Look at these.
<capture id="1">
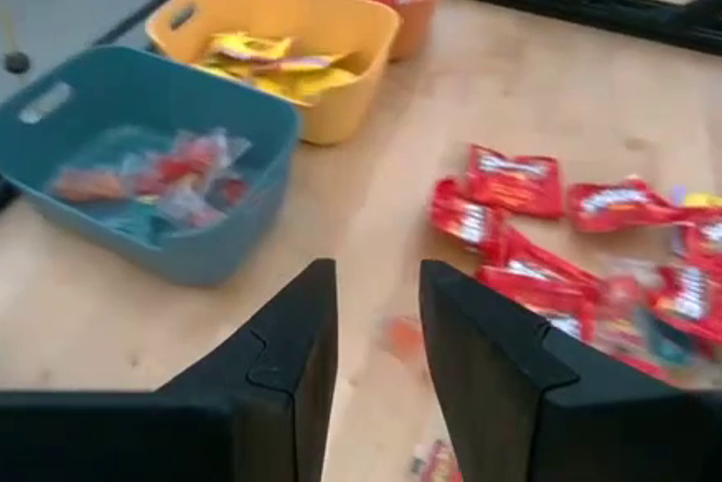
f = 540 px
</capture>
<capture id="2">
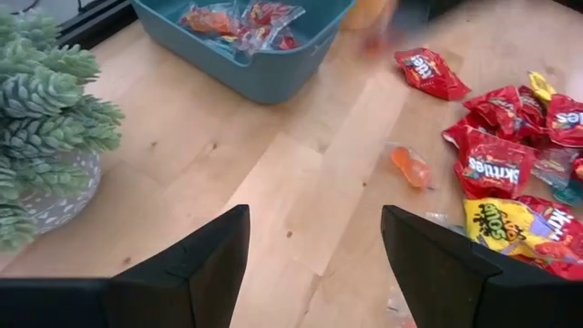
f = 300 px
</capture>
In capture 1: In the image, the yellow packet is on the left.
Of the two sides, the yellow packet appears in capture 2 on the right.
